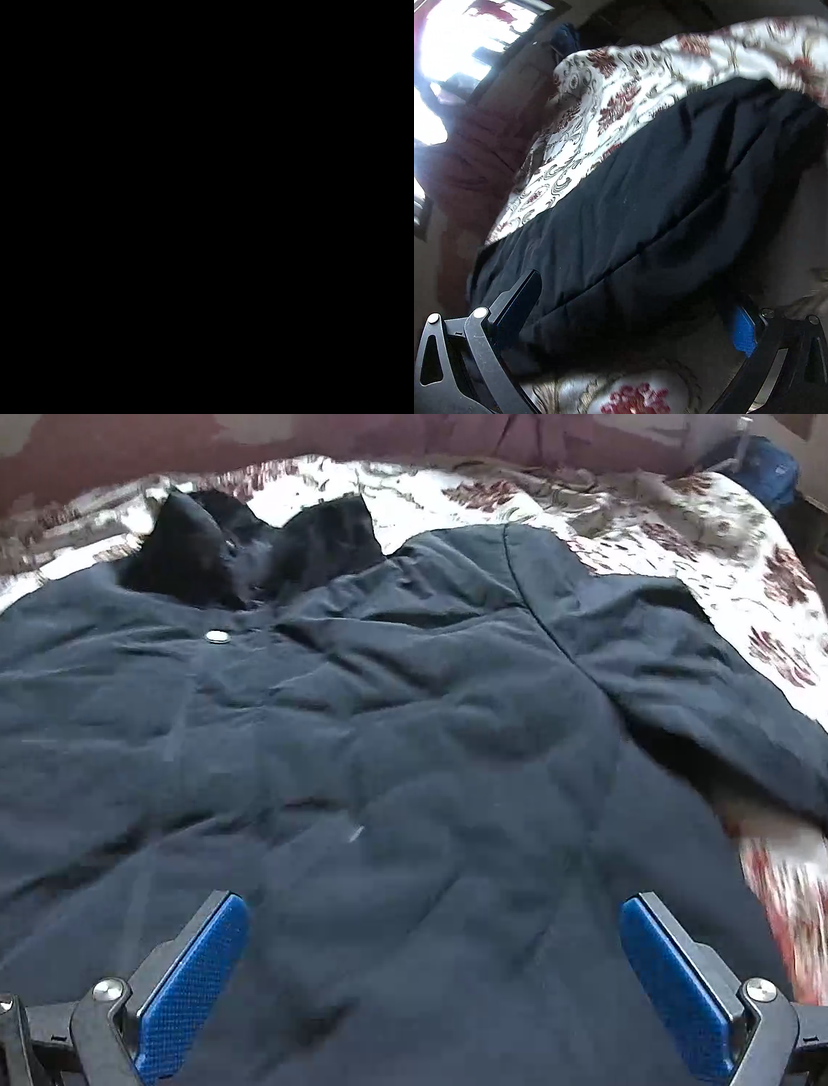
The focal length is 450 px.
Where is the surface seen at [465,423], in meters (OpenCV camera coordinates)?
(0.113, -0.807, 0.887)

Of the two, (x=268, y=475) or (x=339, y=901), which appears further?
(x=268, y=475)

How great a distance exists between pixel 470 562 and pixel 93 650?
296 mm

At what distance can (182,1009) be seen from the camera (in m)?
0.071

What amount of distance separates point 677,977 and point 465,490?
2.858 ft

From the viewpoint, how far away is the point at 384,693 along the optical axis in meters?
0.270

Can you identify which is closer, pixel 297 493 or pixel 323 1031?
pixel 323 1031

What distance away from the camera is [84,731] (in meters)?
0.222

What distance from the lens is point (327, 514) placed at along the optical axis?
37.3cm

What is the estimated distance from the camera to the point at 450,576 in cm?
32.8

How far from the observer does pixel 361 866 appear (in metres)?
0.196

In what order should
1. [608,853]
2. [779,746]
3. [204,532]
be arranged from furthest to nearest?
1. [204,532]
2. [779,746]
3. [608,853]

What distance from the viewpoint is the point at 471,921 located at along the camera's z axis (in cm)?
17.3

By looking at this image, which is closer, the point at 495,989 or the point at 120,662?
the point at 495,989

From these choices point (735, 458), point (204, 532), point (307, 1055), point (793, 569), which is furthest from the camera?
point (735, 458)

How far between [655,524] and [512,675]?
2.930ft

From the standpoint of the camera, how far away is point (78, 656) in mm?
253

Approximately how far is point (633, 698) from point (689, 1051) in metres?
0.207

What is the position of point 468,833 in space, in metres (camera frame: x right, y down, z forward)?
(0.025, 0.039, 0.203)

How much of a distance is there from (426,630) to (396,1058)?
10.33 inches

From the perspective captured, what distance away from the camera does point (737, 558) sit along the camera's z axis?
0.762 metres

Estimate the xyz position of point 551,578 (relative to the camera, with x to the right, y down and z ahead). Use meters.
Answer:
(0.103, -0.130, 0.311)

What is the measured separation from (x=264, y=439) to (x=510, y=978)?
119.8 centimetres
